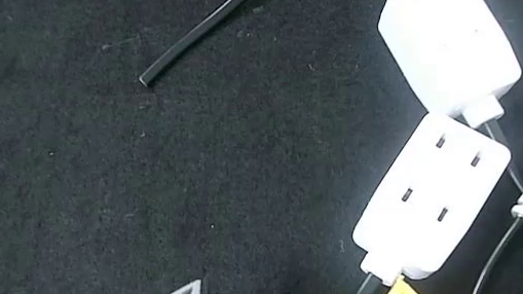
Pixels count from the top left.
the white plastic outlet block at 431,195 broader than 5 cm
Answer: No
